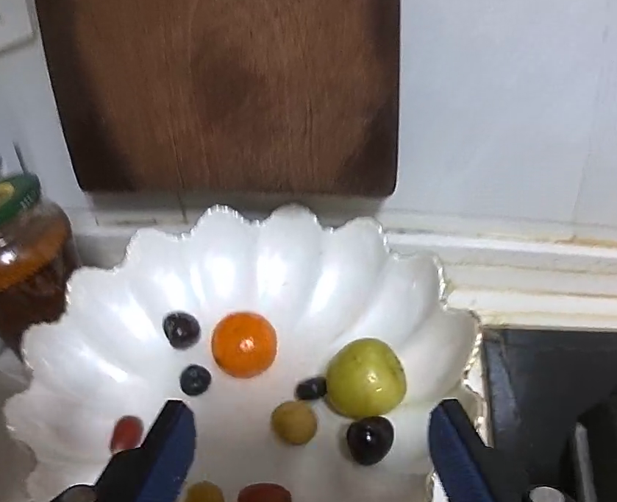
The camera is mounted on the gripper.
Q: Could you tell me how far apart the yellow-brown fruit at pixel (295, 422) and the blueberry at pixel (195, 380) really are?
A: Just about 7.7 cm.
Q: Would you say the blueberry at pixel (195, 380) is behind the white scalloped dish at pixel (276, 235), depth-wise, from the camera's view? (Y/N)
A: N
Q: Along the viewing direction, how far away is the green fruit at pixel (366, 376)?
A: Around 24.4 cm.
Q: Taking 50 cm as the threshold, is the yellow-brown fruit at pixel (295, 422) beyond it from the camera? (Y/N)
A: N
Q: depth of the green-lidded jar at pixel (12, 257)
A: About 26.5 cm.
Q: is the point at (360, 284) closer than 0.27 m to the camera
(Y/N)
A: N
